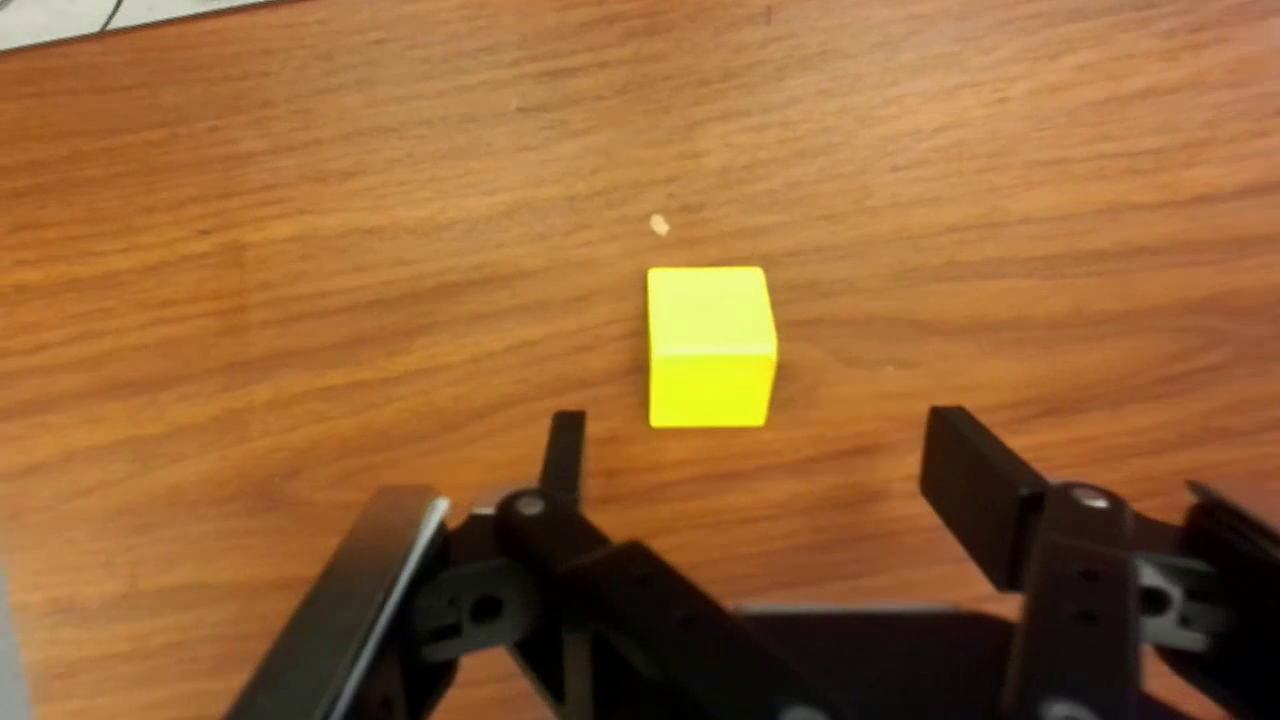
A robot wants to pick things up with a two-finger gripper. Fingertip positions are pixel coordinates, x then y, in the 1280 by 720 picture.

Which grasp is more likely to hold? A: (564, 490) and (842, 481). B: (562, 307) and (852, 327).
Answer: B

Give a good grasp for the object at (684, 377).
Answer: [[607, 349], [804, 347]]

